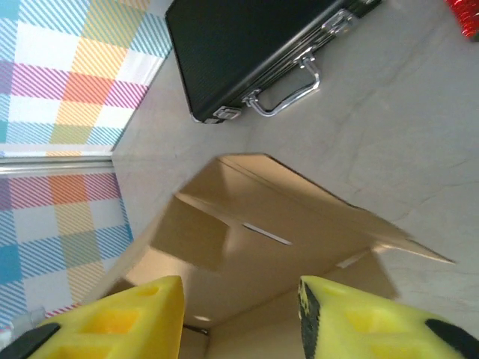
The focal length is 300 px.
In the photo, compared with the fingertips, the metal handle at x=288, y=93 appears higher.
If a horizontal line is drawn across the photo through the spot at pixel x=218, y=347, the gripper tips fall above it.
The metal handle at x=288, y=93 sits 34.6 cm from the gripper's fingertips.
